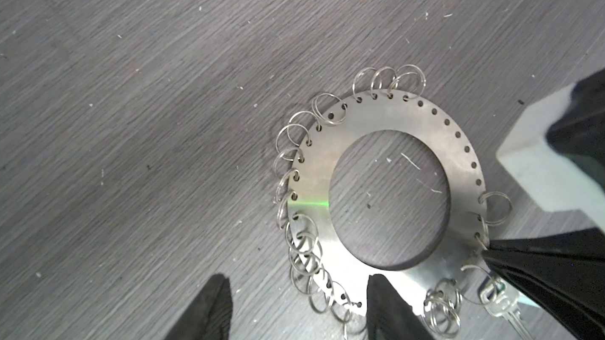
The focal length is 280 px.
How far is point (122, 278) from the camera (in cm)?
16.6
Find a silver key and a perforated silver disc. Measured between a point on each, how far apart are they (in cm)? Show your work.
Silver key: pixel (501, 300), depth ≈ 19.4 cm
Perforated silver disc: pixel (416, 117), depth ≈ 20.3 cm
Gap in the image plane ≈ 13.0 cm
Depth gap = 20.3 - 19.4 = 0.9 cm
Total distance = √(gap in the image plane² + depth gap²) = √(13.0² + 0.9²) = 13.0 cm
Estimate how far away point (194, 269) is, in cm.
17.1
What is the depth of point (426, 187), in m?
0.20
